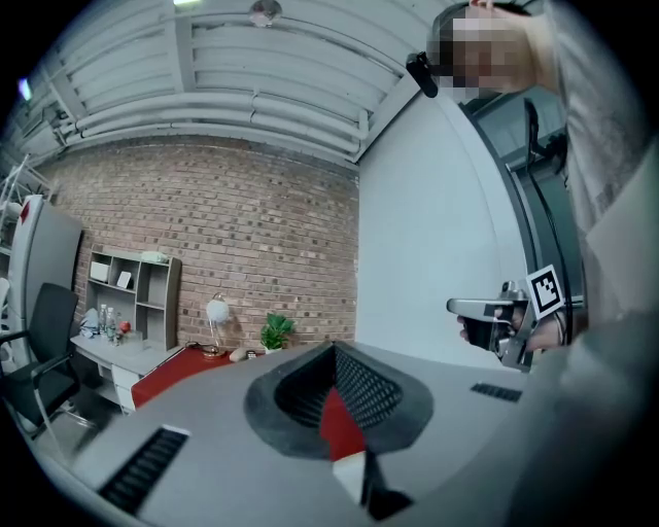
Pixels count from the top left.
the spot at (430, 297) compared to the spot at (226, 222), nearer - The spot at (430, 297)
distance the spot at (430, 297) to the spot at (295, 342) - 97 cm
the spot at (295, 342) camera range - 109 cm
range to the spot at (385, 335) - 99 cm
